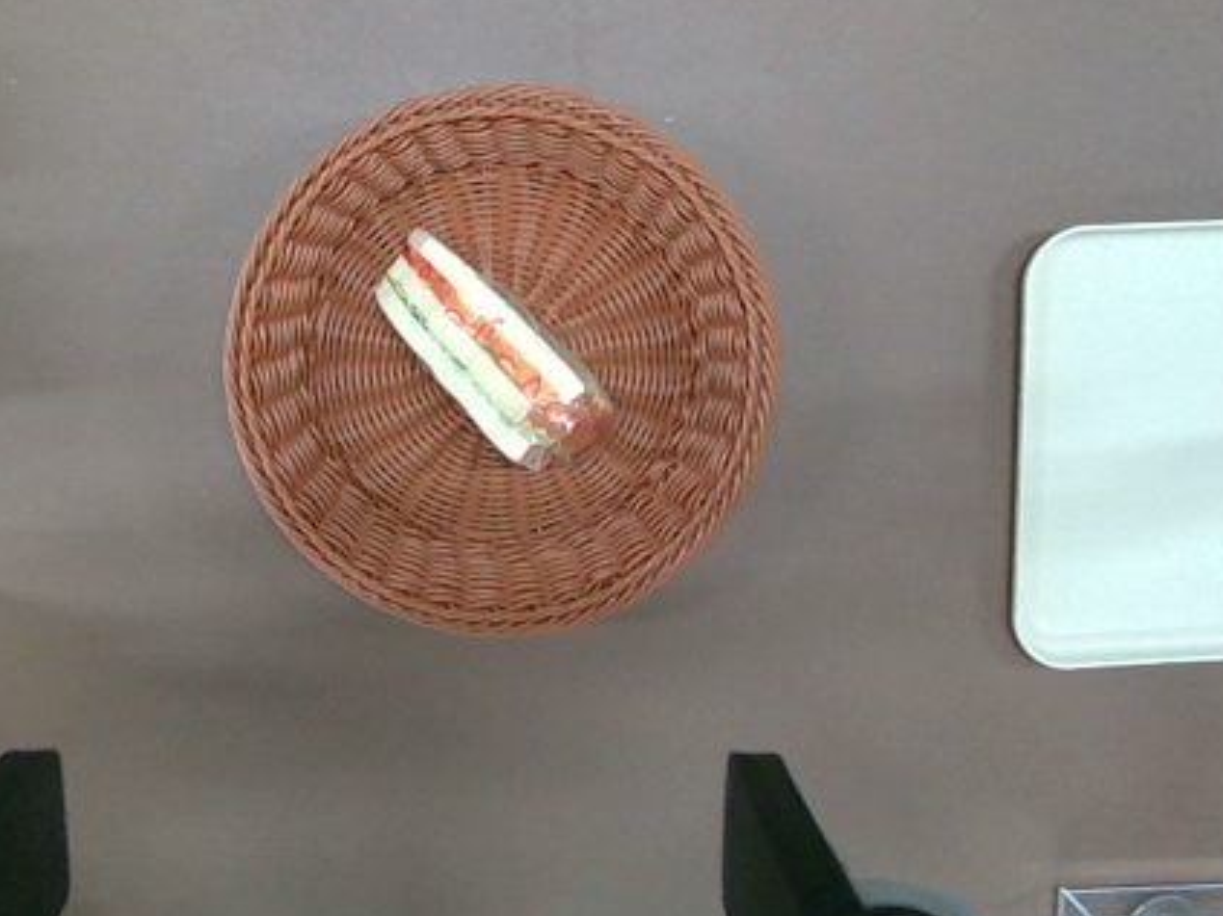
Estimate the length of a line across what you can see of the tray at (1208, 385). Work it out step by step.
Physical span ≈ 25.5 cm
Edges: (1208, 221), (1208, 660)
Apparent span = 660 - 221 = 439 px
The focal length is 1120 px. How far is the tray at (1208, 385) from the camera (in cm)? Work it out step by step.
Distance from the camera = focal length · physical span / apparent span = 1120 · 25.5 / 439 = 65.1 cm
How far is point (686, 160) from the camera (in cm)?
56.7
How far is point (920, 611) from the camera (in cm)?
65.2
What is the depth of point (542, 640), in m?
0.65
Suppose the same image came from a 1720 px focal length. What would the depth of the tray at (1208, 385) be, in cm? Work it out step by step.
Distance from the camera = focal length · physical span / apparent span = 1720 · 25.5 / 439 = 99.9 cm
